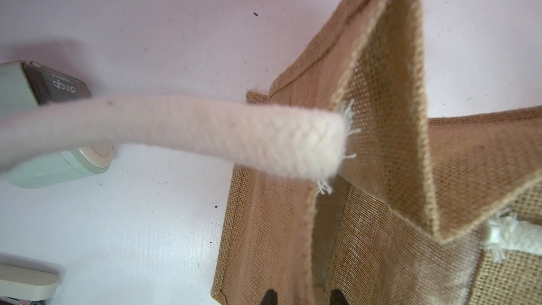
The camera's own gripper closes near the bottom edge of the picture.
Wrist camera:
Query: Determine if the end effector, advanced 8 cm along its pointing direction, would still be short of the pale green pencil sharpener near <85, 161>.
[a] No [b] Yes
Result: b
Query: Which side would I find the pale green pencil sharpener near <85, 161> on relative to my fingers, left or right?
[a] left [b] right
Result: a
